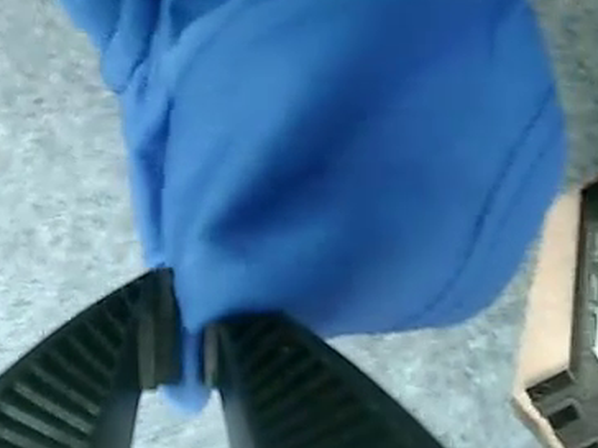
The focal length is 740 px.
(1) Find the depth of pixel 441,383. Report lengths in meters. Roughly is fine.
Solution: Depth: 0.24 meters.
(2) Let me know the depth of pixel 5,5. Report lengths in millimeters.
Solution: Maybe 184 millimeters.
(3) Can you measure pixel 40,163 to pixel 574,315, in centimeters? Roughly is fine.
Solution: Just about 16 centimeters.
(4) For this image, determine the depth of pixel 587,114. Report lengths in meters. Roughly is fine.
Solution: I'd estimate 0.20 meters.
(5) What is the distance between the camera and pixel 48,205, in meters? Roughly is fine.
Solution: Depth: 0.21 meters.
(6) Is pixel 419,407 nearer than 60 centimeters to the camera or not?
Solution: yep
